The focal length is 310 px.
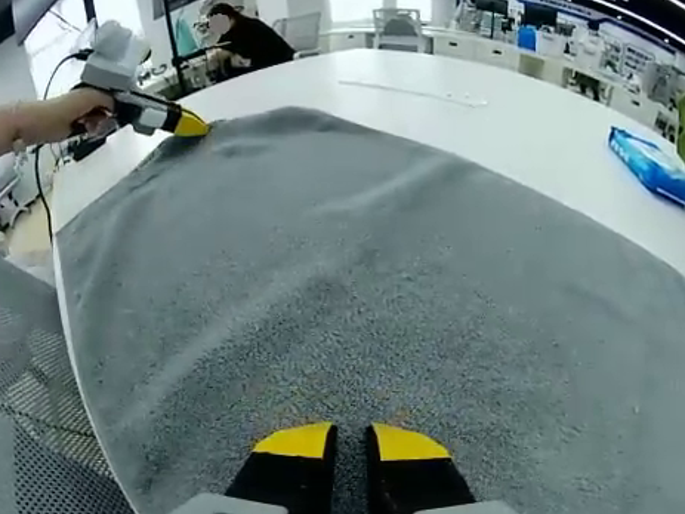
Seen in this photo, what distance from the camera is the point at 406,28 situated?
206.3 cm

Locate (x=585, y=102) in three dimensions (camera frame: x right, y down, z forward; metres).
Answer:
(0.637, -0.421, 0.564)

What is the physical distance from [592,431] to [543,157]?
30.2 cm

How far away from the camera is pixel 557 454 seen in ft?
0.299

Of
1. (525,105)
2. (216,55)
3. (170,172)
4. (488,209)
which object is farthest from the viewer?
(216,55)

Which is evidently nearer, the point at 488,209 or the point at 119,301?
the point at 119,301

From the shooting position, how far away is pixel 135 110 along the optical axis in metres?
0.253

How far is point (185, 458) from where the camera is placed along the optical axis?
0.340 ft

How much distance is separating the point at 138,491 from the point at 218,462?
4.7cm

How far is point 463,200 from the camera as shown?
0.226 meters

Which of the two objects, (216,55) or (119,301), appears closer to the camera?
(119,301)

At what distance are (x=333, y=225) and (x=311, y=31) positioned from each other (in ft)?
7.943

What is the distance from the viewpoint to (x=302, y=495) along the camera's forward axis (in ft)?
0.195

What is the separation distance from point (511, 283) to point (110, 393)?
0.785 ft

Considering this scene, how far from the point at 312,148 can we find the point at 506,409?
0.287m

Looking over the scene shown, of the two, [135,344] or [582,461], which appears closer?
[582,461]

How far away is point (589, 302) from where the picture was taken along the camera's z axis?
14.7 centimetres

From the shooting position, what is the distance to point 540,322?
0.466 ft

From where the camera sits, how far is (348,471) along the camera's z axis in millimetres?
100

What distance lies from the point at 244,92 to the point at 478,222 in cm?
61.1

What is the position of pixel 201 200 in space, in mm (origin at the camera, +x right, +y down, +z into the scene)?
(-126, -52, 257)

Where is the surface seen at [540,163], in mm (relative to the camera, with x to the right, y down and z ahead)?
(215, -105, 280)

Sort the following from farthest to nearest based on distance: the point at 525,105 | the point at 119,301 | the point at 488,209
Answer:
the point at 525,105, the point at 488,209, the point at 119,301
